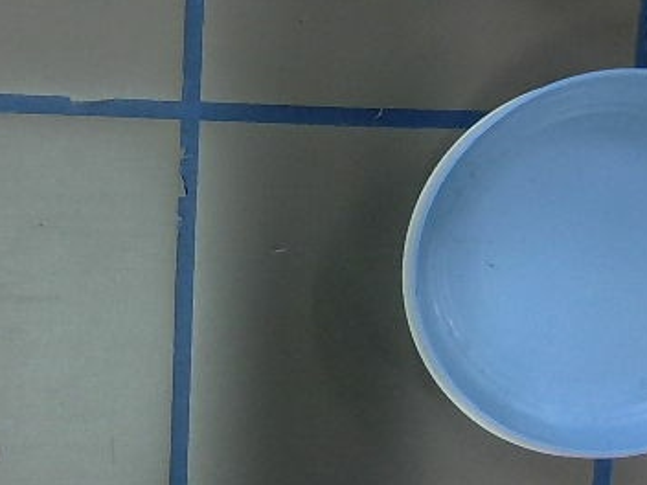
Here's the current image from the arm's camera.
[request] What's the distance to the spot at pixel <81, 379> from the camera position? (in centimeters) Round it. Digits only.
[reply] 47
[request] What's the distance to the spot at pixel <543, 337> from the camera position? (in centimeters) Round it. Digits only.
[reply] 49
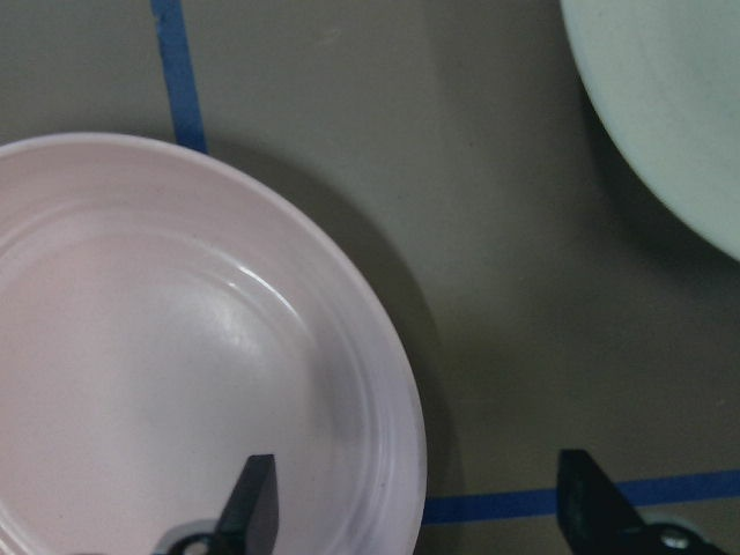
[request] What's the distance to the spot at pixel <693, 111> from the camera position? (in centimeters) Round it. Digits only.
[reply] 16
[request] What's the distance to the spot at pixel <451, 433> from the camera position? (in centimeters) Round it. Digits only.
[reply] 19
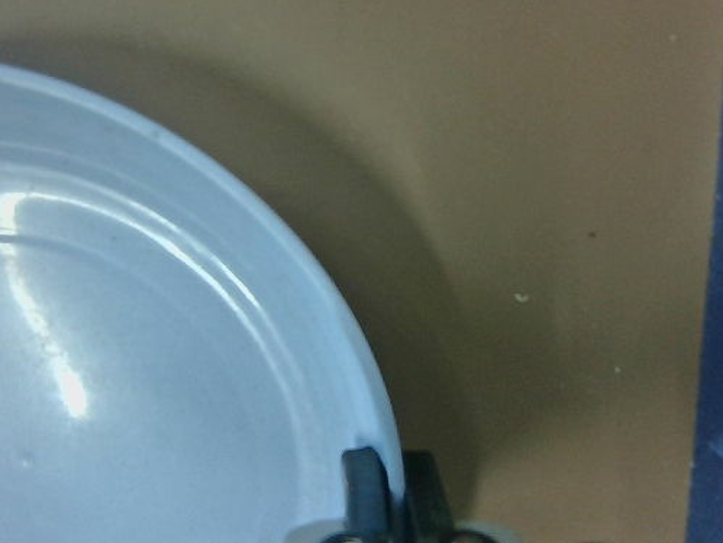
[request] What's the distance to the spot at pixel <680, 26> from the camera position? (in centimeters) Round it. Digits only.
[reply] 13
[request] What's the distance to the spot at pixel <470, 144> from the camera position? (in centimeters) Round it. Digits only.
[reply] 14
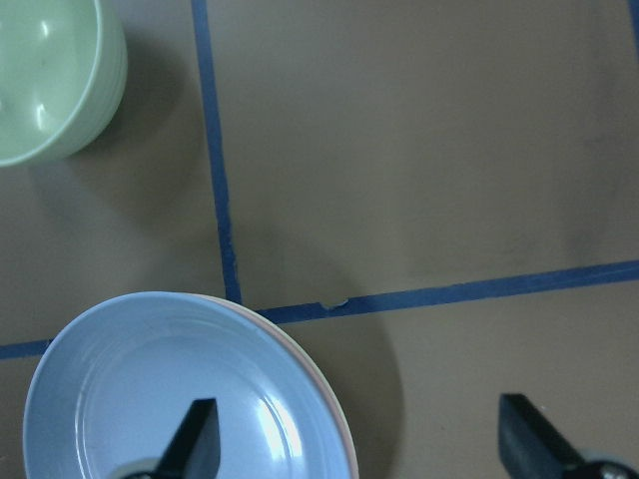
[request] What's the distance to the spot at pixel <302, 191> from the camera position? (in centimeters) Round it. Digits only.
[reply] 28
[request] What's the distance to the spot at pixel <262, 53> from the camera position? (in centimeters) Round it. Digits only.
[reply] 29
